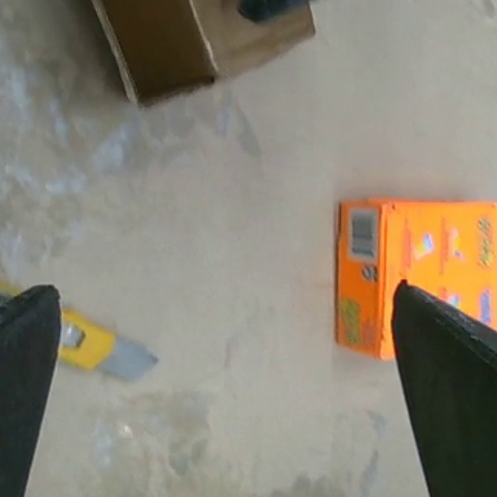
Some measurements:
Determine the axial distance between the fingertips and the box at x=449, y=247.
18.4 centimeters.

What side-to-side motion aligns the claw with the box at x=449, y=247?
Right by 15.9 centimeters.

